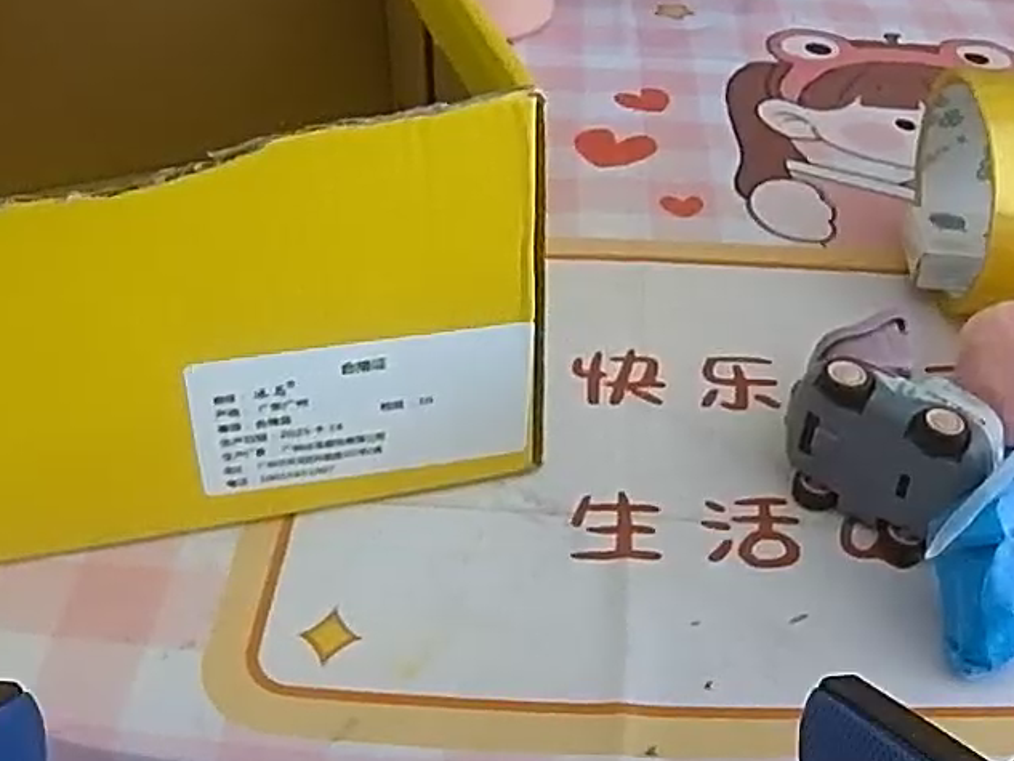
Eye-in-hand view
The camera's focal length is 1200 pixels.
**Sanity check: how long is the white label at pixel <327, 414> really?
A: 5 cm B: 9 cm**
B

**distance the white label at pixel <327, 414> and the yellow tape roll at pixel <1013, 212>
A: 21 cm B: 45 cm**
A

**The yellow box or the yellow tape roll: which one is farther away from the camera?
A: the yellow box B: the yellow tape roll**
B

